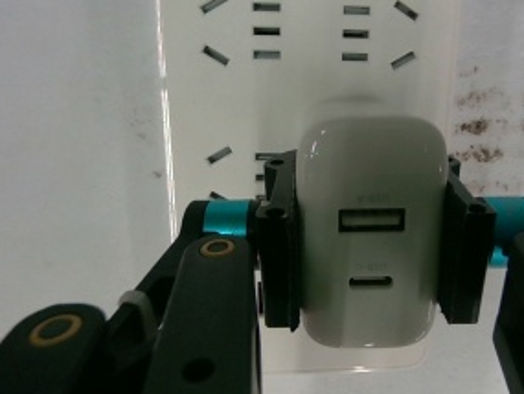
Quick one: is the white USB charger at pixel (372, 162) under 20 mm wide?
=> no
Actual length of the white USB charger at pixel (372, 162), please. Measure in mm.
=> about 54 mm
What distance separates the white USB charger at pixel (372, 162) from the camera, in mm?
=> about 87 mm
